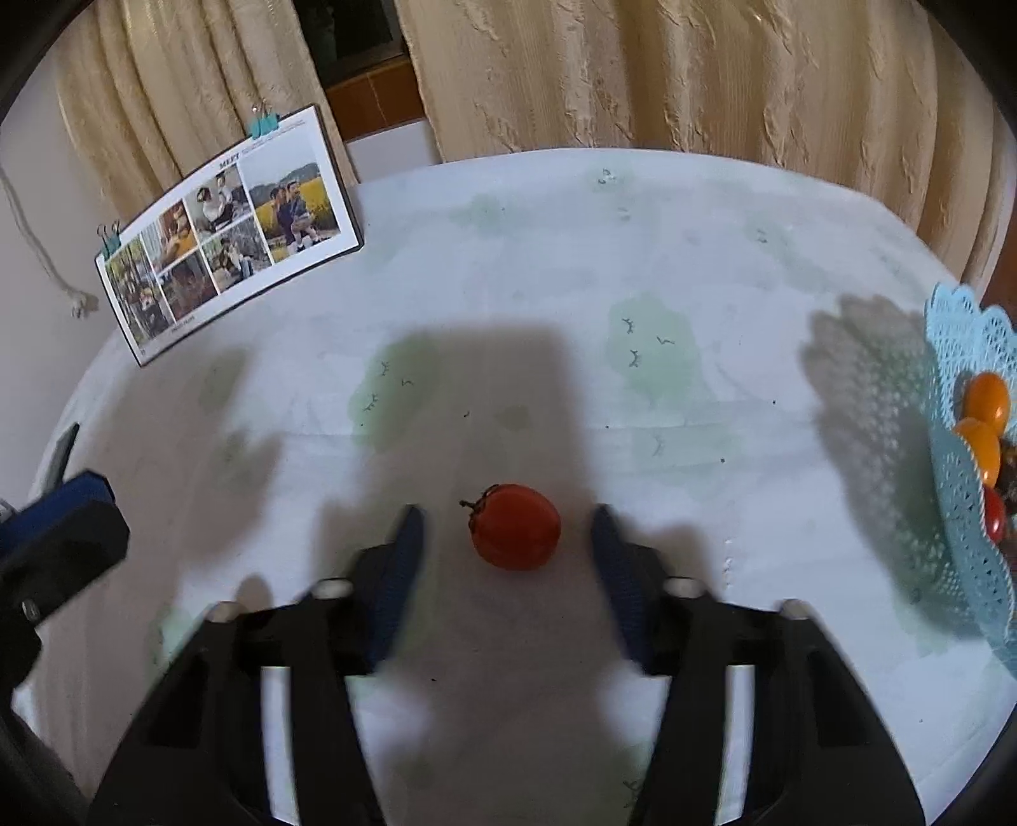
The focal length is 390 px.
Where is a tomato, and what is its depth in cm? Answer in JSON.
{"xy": [513, 523], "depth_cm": 11.0}
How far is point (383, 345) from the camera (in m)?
0.203
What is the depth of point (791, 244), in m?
0.205
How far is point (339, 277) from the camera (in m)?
0.268
